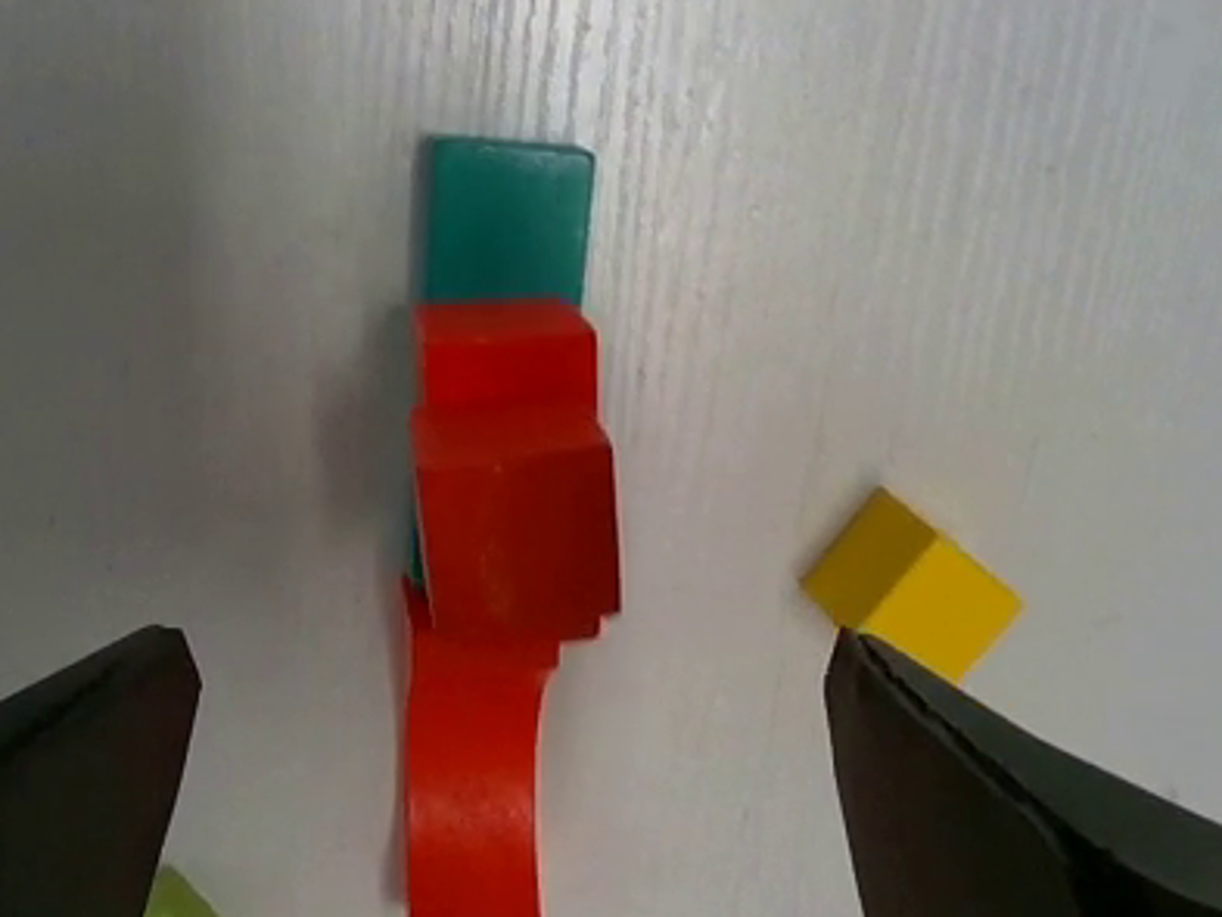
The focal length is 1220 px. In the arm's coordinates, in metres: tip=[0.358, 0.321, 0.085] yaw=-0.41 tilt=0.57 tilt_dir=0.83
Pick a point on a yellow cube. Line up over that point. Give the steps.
Yellow cube: pixel (893, 582)
Where the gripper would land: (494, 618)
Offset right in the image ≈ 0.077 m
Offset up in the image ≈ -0.018 m, after correcting for the viewing angle (in raw pixels, the point is above the landing spot)
Image right, in the arm's axes = (cos(yaw), sin(yaw)) = (cos(-0.41), sin(-0.41)) = (0.917, -0.399)
Image up, in the arm's axes = (-sin(yaw), cos(yaw)) = (0.399, 0.917)
Move = offset right × image right + offset up × image up = 0.077 × (0.917, -0.399) + (-0.018) × (0.399, 0.917) = (0.063, -0.047) m
Goal = tip + move = (0.358, 0.321) + (0.063, -0.047) = (0.421, 0.274) m
Length of the move = √(0.063² + (-0.047)²) = 0.079 m
Lined up already (within 0.02 m)? 0.079 ≥ 0.02, so no
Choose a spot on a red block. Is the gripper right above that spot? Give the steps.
Red block: pixel (514, 480)
Where the gripper would land: (494, 618)
Offset right in the image ≈ 0.003 m
Offset up in the image ≈ 0.019 m
Image right, in the arm's axes = (cos(yaw), sin(yaw)) = (cos(-0.41), sin(-0.41)) = (0.917, -0.399)
Image up, in the arm's axes = (-sin(yaw), cos(yaw)) = (0.399, 0.917)
Move = offset right × image right + offset up × image up = 0.003 × (0.917, -0.399) + 0.019 × (0.399, 0.917) = (0.010, 0.016) m
Goal = tip + move = (0.358, 0.321) + (0.010, 0.016) = (0.368, 0.337) m
Length of the move = √(0.010² + 0.016²) = 0.019 m
Lined up (within 0.02 m)? 0.019 < 0.02, so yes
